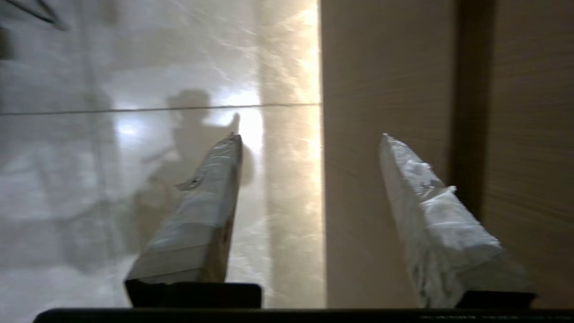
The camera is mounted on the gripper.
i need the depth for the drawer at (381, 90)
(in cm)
25.9 cm

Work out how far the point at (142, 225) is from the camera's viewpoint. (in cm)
60.7 cm

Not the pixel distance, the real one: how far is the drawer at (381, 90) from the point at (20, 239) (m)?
0.713 m

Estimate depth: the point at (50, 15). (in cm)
51.6 cm

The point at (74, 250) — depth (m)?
0.586 m

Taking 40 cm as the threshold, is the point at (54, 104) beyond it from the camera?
Yes

